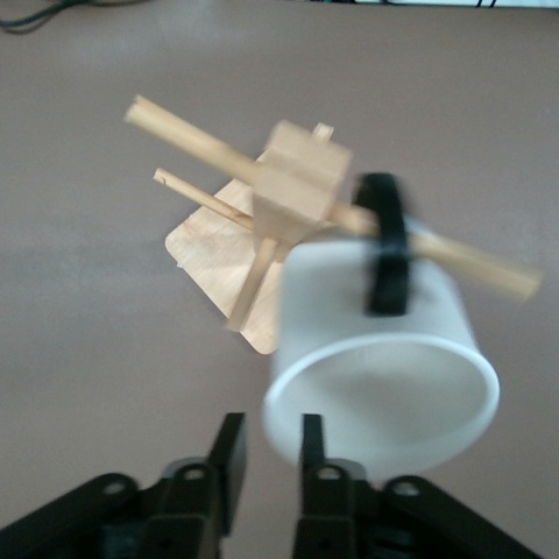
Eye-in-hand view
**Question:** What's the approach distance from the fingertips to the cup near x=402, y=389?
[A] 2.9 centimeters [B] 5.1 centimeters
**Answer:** B

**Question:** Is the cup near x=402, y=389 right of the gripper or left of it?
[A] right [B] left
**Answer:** A

